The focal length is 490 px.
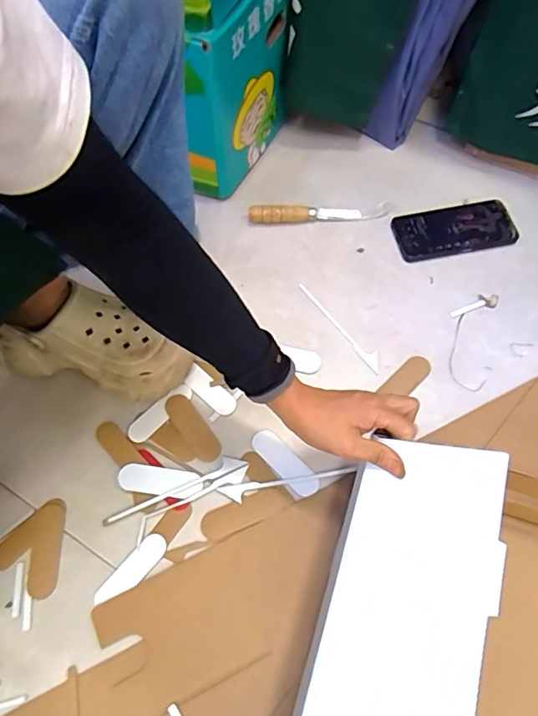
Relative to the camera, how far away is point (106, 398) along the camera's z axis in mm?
615

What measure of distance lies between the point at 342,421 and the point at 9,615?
39.6cm

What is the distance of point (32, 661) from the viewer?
482 millimetres

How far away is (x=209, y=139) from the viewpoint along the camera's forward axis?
646 millimetres

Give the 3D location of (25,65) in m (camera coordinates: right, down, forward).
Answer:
(-0.117, -0.140, 0.236)

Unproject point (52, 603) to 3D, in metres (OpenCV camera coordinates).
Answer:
(-0.223, 0.253, 0.505)

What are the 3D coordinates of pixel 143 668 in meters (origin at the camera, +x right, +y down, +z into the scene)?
(-0.122, 0.301, 0.478)

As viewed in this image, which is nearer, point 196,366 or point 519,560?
point 519,560

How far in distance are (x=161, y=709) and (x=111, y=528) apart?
177 mm

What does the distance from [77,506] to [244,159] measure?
524mm

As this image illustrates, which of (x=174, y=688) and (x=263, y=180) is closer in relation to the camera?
(x=174, y=688)

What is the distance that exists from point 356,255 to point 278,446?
0.294 metres

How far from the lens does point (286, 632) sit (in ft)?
1.592

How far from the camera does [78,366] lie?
579 millimetres

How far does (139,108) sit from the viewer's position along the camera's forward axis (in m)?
0.360

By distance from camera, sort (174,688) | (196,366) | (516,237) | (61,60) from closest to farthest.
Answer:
1. (61,60)
2. (174,688)
3. (196,366)
4. (516,237)

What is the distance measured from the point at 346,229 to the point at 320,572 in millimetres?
460

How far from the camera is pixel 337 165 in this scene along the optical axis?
2.504ft

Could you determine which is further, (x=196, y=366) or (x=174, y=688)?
(x=196, y=366)

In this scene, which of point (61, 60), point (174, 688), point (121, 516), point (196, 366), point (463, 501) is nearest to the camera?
point (61, 60)

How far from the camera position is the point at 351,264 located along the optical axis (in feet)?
2.235

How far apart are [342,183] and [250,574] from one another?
55.8cm

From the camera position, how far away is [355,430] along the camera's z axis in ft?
1.387
